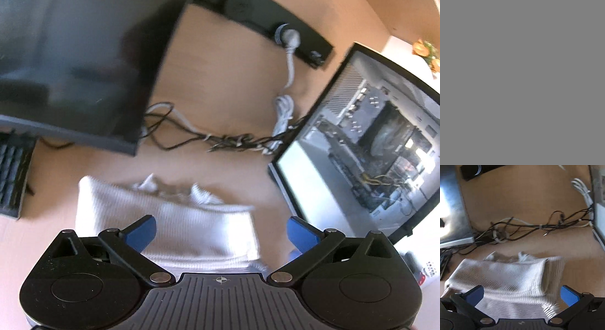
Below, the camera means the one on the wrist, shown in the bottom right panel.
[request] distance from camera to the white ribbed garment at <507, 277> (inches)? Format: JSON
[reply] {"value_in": 9.5}
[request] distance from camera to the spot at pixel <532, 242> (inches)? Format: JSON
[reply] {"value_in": 15.5}
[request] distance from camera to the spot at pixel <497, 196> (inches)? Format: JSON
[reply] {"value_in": 17.0}
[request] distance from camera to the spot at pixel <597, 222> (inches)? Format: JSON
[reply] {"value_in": 12.4}
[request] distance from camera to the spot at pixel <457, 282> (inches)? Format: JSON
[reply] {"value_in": 9.2}
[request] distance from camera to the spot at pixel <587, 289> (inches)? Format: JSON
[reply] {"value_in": 7.7}
